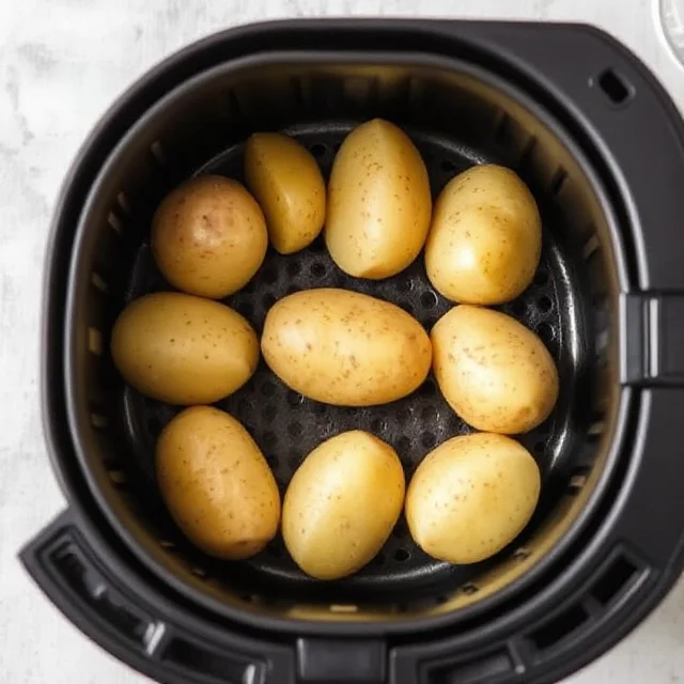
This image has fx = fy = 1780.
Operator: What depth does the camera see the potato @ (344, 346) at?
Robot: ~75.7 centimeters
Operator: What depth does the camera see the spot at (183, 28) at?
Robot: ~83.8 centimeters
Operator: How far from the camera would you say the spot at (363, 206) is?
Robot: ~77.0 centimeters
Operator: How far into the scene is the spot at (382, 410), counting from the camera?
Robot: ~80.4 centimeters
